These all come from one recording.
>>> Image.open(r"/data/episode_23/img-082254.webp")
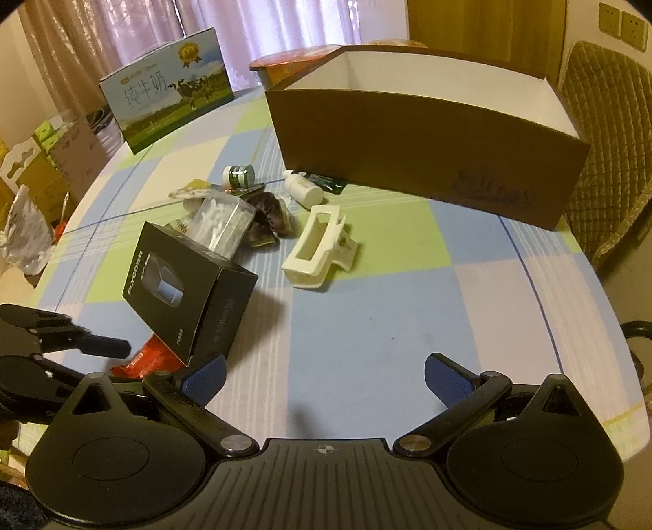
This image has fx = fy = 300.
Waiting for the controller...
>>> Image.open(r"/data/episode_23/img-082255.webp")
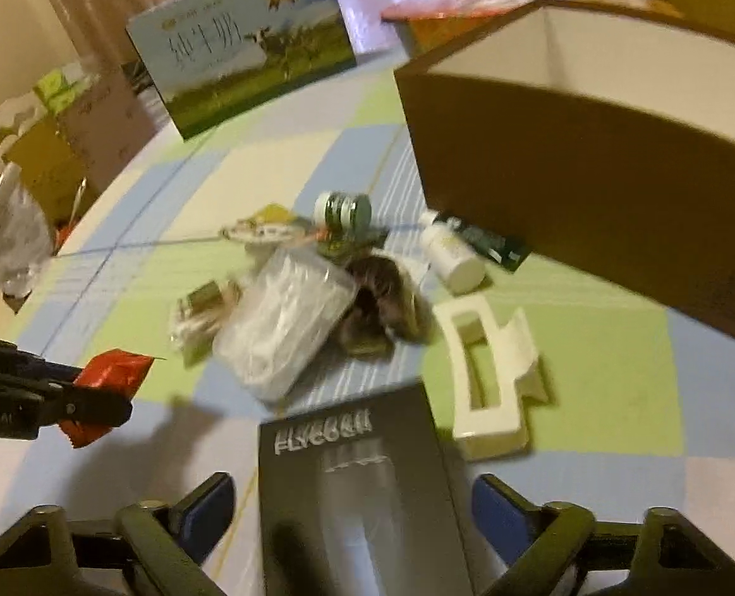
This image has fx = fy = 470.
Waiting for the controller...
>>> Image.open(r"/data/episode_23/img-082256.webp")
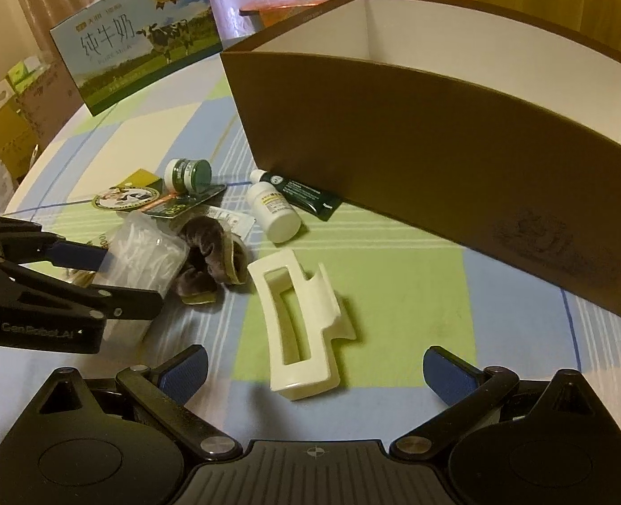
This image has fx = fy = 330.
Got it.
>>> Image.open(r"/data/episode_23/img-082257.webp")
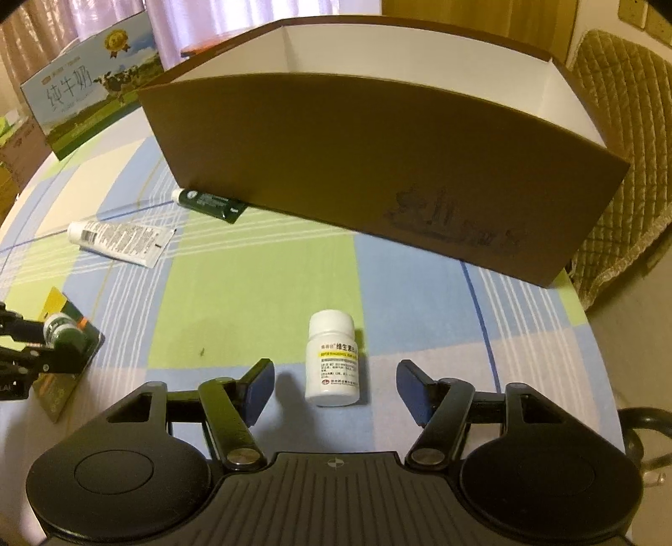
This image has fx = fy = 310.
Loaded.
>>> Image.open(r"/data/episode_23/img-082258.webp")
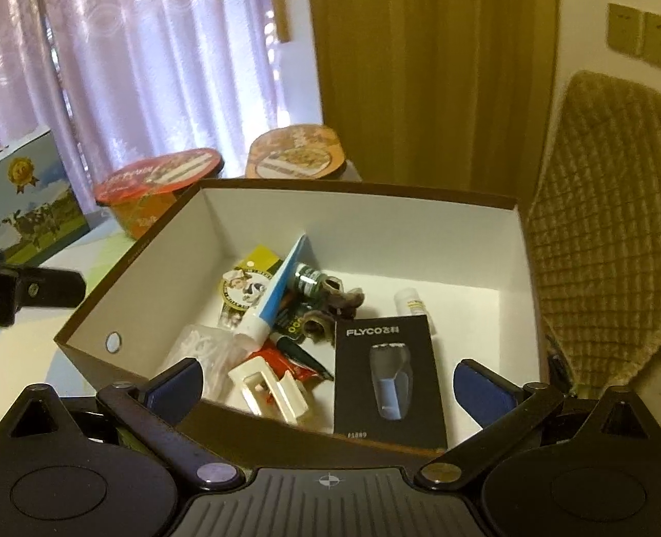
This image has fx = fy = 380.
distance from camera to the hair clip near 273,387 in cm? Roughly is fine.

28 centimetres.

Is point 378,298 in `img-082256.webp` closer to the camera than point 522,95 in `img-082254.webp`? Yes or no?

Yes.

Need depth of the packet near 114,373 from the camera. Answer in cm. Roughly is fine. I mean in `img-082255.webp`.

22 centimetres.

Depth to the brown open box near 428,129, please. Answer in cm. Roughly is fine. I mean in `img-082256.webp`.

16 centimetres.

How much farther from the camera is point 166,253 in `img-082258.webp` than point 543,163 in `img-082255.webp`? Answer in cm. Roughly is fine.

12 centimetres.

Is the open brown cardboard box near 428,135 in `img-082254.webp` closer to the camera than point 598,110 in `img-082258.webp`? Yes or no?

Yes.

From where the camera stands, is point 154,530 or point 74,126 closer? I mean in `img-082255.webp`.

Point 154,530.

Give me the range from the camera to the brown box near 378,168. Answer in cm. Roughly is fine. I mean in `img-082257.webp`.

17 centimetres.

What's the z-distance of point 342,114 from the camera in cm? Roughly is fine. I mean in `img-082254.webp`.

27 centimetres.

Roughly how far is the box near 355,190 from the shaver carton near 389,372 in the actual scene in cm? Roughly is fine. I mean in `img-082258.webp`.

17 centimetres.

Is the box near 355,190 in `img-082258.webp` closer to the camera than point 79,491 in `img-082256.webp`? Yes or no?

No.

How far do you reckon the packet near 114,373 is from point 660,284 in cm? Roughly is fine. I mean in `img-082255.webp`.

31 centimetres.

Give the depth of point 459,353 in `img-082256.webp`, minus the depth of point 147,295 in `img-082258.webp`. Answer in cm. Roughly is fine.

-16 centimetres.

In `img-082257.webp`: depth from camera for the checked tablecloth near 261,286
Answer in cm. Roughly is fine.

21 centimetres.

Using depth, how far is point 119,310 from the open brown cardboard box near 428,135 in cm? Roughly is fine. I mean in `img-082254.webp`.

38 centimetres.

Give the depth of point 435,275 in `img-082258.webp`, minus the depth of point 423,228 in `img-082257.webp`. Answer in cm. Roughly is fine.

20 centimetres.

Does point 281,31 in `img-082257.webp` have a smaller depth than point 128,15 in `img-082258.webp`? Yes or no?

Yes.

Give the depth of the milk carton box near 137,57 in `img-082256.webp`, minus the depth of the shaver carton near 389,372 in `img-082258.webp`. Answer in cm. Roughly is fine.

17 centimetres.

